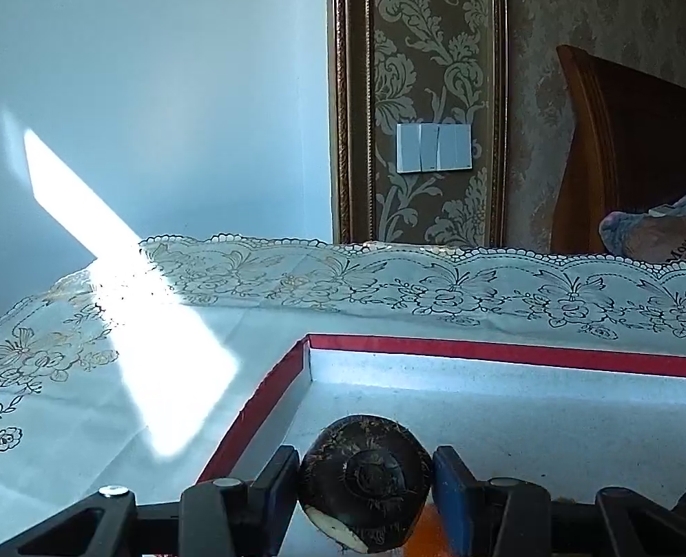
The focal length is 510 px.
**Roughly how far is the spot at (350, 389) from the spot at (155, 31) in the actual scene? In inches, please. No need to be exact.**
26

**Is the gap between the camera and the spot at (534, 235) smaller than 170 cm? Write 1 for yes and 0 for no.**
1

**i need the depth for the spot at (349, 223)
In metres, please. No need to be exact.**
0.87

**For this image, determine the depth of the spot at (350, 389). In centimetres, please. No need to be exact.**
32

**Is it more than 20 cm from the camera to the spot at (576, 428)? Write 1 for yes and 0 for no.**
1

